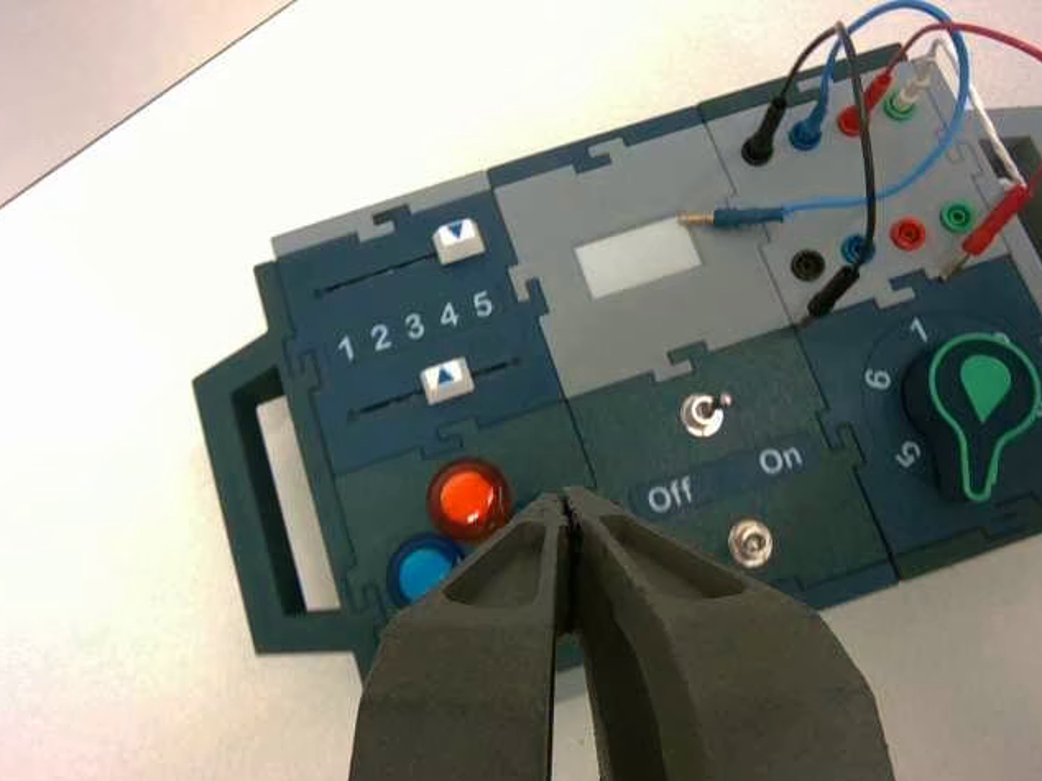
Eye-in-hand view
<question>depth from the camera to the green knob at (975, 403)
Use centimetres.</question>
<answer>roughly 26.2 centimetres</answer>
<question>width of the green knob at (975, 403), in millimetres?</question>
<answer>roughly 44 millimetres</answer>
